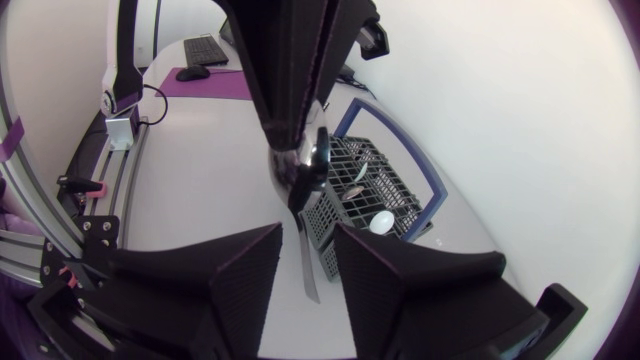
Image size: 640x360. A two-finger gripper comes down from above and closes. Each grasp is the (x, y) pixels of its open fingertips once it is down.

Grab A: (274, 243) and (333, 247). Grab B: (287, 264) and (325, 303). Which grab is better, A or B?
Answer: A

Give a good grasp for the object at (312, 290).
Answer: [[277, 270], [325, 303]]

